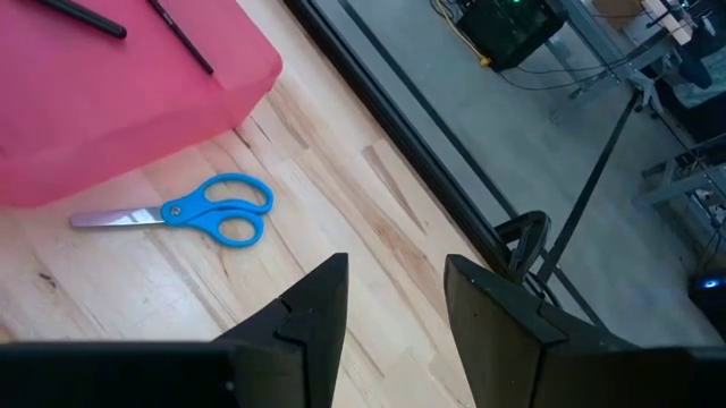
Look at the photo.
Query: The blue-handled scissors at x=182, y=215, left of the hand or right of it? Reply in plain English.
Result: The lateral correction needed for the blue-handled scissors at x=182, y=215 is to the left.
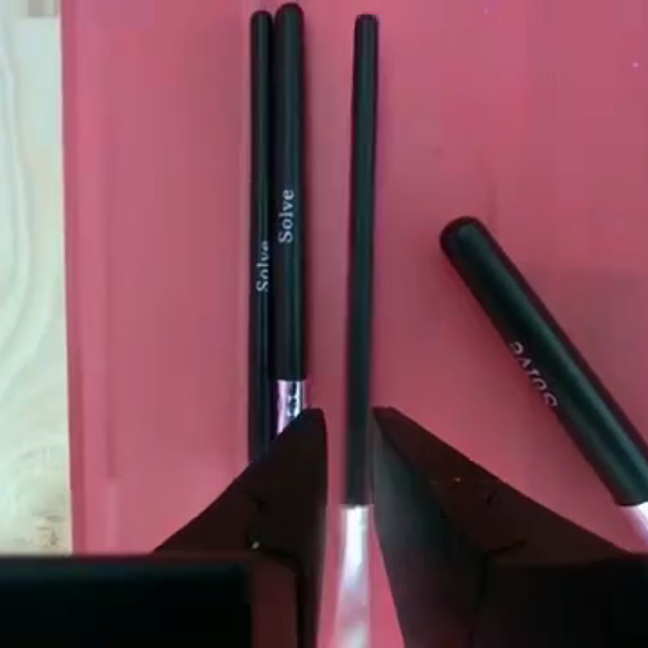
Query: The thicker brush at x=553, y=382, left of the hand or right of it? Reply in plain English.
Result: The lateral correction needed for the thicker brush at x=553, y=382 is to the right.
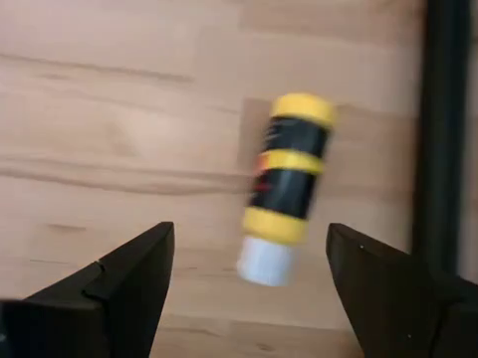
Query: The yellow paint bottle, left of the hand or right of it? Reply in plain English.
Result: The lateral correction needed for the yellow paint bottle is to the right.
